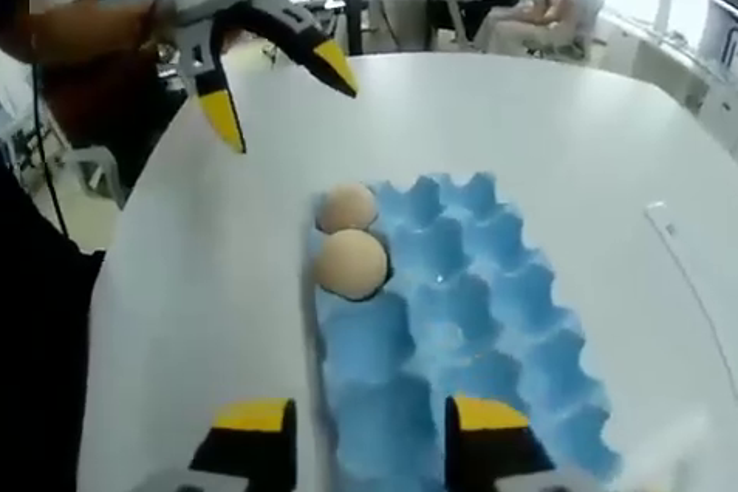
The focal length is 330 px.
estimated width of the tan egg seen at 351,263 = 4 centimeters.
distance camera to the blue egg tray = 17 centimeters.
